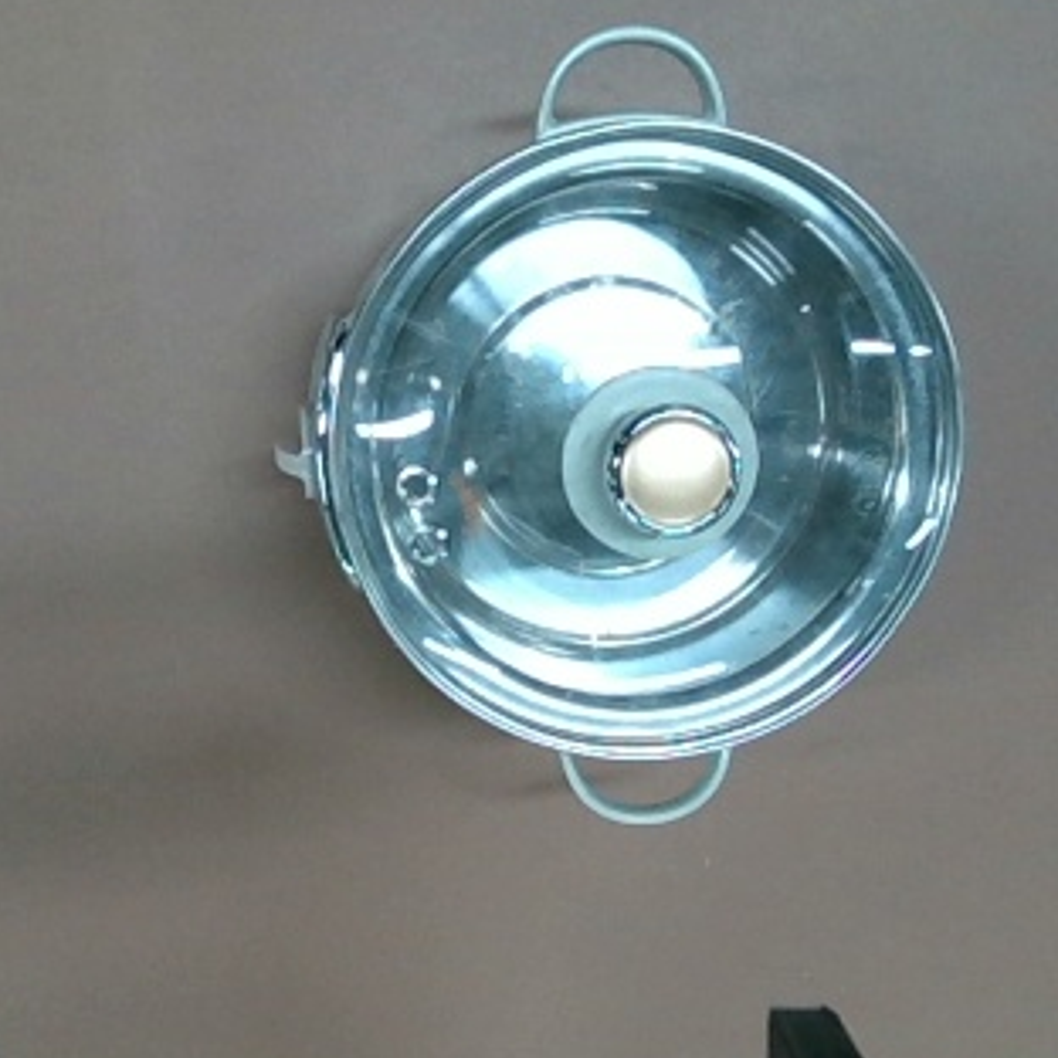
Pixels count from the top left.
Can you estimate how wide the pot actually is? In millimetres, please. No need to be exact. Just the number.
244
